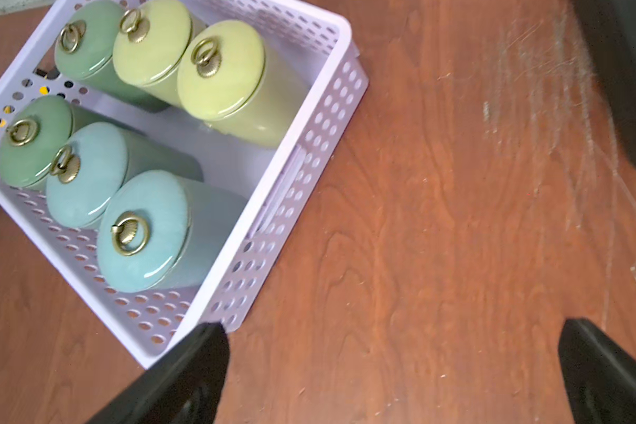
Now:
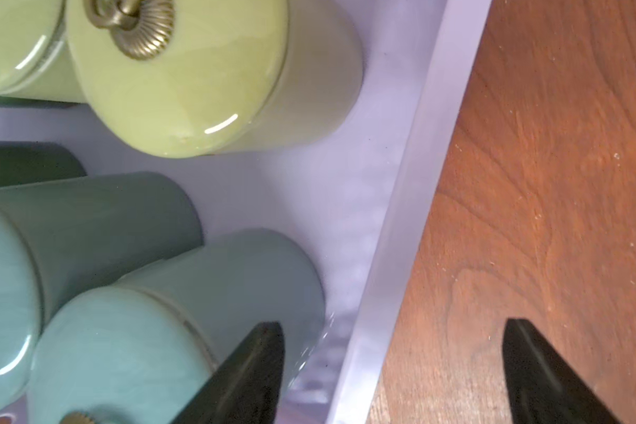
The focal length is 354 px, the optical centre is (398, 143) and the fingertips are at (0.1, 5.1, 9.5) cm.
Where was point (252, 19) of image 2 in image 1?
[248, 71]
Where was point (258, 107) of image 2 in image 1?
[242, 103]
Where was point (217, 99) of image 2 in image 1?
[227, 99]
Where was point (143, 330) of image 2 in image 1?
[167, 185]
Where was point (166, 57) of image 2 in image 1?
[213, 78]
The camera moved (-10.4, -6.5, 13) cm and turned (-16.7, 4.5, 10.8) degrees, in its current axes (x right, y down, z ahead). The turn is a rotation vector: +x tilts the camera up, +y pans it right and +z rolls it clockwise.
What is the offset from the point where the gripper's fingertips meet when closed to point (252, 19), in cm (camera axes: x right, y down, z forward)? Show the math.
Match in image 1: (248, 71)
Lens distortion: small
Corrected for the turn = (248, 71) rotated by (16.7, -4.5, -10.8) degrees = (174, -13)
Disparity in x = 174 - 252 = -78 px
Pixels from centre = 174 - 398 = -224 px
Depth = (focal length * move right - pixels from centre * move ahead) / disparity = (354 * (-10.4) - (-224) * 13) / (-78) = (-3681.6 - (-2912)) / (-78) = -769.6 / (-78) = 9.9 cm
Right of the camera: about -4.1 cm
Down from the camera: about -3.2 cm
Offset = (right, down, depth) - fingertips = (-4.1, -3.2, 9.9) - (0.1, 5.1, 9.5) = (-4.2, -8.3, 0.4) cm
Would the fingertips close on that exact spot? no
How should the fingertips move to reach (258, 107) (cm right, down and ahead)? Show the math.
Match in image 1: (242, 103)
Lens distortion: small
Corrected for the turn = (242, 103) rotated by (16.7, -4.5, -10.8) degrees = (180, 26)
Disparity in y = 26 - 107 = -81 px
Pixels from centre = 26 - 143 = -117 px
Depth = (focal length * move down - pixels from centre * move ahead) / disparity = (354 * (-6.5) - (-117) * 13) / (-81) = (-2301 - (-1521)) / (-81) = -780 / (-81) = 9.6 cm
Right of the camera = (x - centre x) * depth / focal length = (258 - 398) * 9.6 / 354 = -3.8 cm
Down from the camera = (y - centre y) * depth / focal length = (107 - 143) * 9.6 / 354 = -1.0 cm
Offset = (right, down, depth) - fingertips = (-3.8, -1.0, 9.6) - (0.1, 5.1, 9.5) = (-3.9, -6.1, 0.1) cm
Would the fingertips close on that exact spot? no
